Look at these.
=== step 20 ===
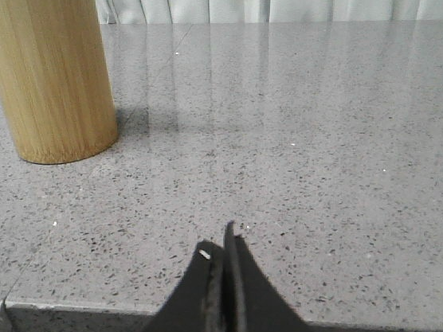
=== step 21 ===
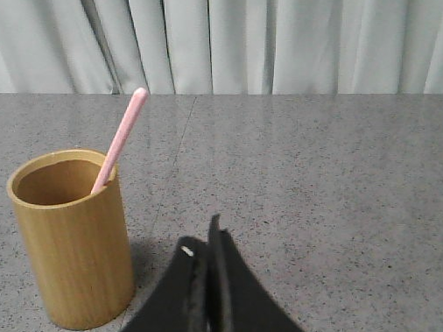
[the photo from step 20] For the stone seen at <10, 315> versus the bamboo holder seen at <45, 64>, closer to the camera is the stone.
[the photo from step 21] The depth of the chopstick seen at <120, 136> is 287 millimetres.
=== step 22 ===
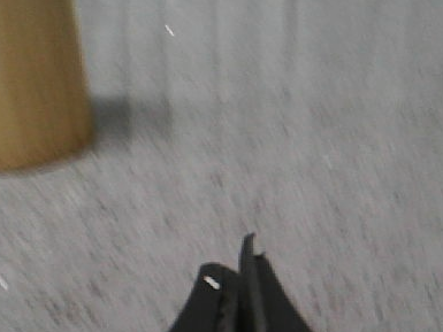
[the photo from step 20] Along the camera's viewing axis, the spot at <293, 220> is 233 millimetres out.
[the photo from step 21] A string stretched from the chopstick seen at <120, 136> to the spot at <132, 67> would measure 517 millimetres.
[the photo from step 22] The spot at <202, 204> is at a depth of 299 millimetres.
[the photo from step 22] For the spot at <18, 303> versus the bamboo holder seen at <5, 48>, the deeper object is the bamboo holder seen at <5, 48>.
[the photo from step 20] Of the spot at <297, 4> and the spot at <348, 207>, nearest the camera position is the spot at <348, 207>.
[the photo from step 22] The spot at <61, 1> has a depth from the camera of 296 millimetres.
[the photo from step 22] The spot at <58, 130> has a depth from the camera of 324 millimetres.
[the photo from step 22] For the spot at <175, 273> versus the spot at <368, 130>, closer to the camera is the spot at <175, 273>.
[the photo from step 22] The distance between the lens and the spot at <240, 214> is 290 millimetres.
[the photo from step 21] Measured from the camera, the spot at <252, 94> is 784 millimetres away.
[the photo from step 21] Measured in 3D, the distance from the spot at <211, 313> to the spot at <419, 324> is 327 millimetres.
